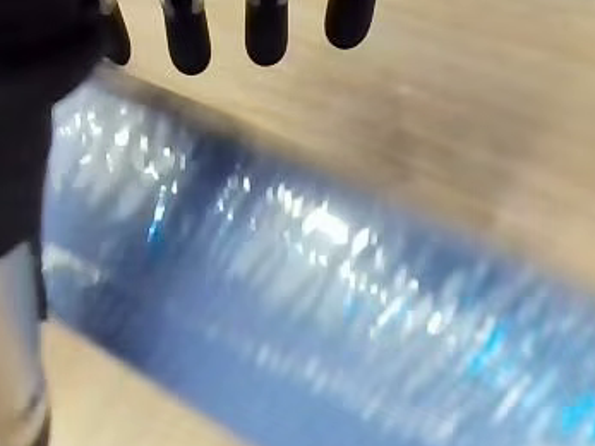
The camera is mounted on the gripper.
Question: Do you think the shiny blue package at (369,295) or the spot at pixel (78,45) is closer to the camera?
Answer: The spot at pixel (78,45)

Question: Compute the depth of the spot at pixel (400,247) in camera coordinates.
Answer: Approx. 11.3 cm

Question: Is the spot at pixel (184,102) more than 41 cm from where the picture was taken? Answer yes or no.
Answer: No

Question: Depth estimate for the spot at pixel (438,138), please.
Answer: Approx. 24.3 cm

